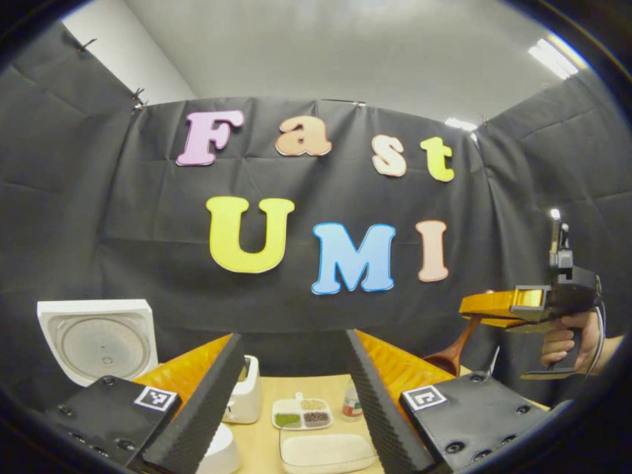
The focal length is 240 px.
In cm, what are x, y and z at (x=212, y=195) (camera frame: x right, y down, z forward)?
(-40.8, -18.5, 86.7)

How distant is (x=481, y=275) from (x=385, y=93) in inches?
92.11

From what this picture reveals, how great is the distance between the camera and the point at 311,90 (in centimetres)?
219.8

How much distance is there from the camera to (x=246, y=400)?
42.5 cm

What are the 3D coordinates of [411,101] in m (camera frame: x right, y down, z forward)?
(1.159, -1.757, 2.188)

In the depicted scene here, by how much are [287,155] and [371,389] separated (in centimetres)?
99.1

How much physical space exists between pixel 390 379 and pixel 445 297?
106.5 centimetres

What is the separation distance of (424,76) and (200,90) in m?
2.50

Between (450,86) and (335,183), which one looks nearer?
(335,183)

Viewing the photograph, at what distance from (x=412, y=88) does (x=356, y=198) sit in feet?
7.06

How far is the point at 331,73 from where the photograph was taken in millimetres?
1901

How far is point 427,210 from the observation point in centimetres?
100.7

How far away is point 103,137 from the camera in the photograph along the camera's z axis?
25.63 inches

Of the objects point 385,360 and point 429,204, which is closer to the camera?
point 385,360

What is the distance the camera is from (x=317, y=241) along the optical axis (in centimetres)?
91.9

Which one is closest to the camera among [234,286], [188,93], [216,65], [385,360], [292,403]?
[385,360]

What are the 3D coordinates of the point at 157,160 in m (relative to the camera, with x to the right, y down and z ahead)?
(-0.690, -0.383, 0.830)

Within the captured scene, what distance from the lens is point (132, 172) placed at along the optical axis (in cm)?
79.3

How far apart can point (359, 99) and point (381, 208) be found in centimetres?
212.7

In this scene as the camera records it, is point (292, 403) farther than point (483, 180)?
No

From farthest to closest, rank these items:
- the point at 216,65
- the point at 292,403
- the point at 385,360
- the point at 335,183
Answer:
the point at 216,65, the point at 335,183, the point at 292,403, the point at 385,360

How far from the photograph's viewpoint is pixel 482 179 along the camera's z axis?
924 mm

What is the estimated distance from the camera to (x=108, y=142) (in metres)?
0.69
